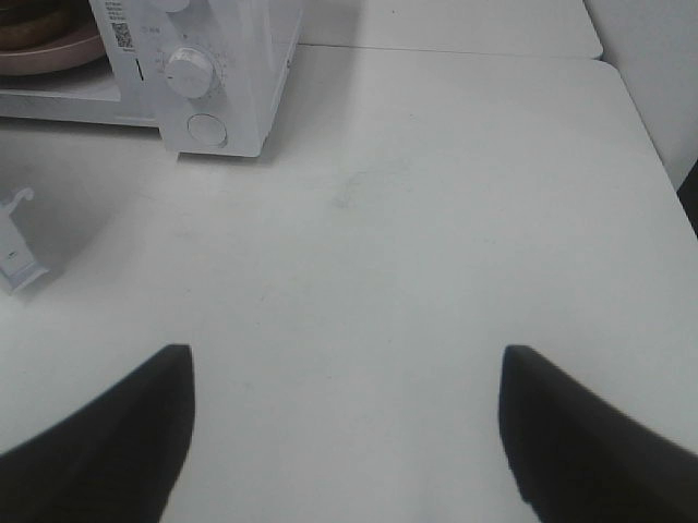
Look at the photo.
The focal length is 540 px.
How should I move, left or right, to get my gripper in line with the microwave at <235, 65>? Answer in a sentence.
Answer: In this image, the microwave at <235, 65> sits on the gripper's left.
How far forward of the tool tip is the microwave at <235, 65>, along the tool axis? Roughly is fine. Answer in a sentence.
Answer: The forward offset of the microwave at <235, 65> from the gripper's fingertips along the gripper's axis is 0.37 meters.
